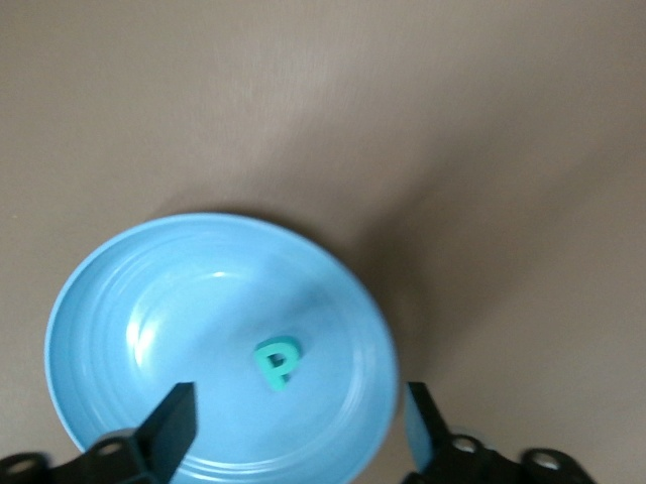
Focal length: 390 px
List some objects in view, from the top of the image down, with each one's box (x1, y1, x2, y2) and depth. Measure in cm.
- blue plate: [45, 214, 397, 484]; 22.9 cm
- teal letter P: [254, 337, 301, 391]; 23.3 cm

